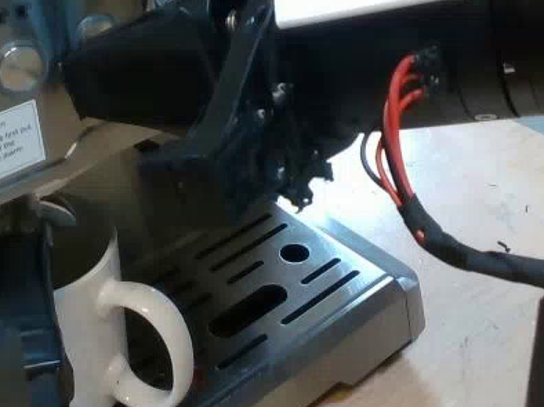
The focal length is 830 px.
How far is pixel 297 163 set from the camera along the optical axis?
21.4cm

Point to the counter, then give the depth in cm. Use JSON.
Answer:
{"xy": [477, 381], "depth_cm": 52.9}

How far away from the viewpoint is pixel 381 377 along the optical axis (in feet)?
1.732

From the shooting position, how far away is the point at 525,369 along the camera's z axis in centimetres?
53.8

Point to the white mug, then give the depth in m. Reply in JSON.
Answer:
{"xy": [93, 305], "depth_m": 0.380}

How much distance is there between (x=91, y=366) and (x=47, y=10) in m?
0.194

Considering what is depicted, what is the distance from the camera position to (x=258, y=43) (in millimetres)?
198

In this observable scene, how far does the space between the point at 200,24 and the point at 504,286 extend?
0.429 m

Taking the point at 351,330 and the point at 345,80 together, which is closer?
the point at 345,80

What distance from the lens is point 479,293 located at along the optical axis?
23.33 inches

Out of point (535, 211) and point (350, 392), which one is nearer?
point (350, 392)

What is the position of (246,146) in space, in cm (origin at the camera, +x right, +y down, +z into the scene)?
(-0.6, -1.3, 19.0)

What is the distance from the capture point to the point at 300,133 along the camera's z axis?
21.8cm

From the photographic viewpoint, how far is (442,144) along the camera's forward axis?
2.442 feet

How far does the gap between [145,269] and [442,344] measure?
19.9 centimetres

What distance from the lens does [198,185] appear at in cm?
18.3

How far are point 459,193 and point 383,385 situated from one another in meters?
0.218

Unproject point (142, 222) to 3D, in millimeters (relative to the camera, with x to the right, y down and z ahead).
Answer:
(-78, 12, 503)

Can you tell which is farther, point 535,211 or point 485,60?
point 535,211
